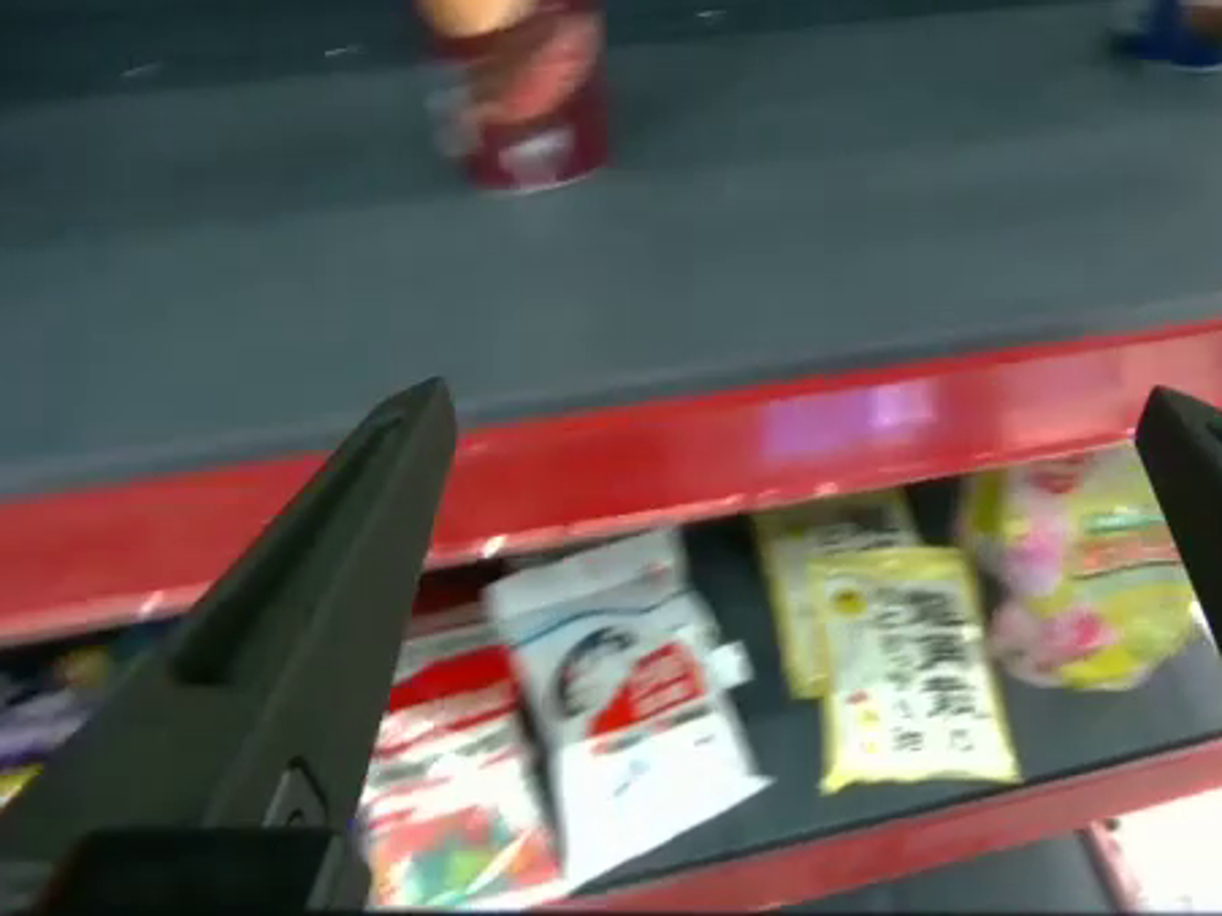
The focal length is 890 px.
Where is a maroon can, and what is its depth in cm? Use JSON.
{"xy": [505, 1], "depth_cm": 31.9}
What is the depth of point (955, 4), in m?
0.517
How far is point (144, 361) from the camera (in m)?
0.297
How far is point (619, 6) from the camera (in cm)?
47.8
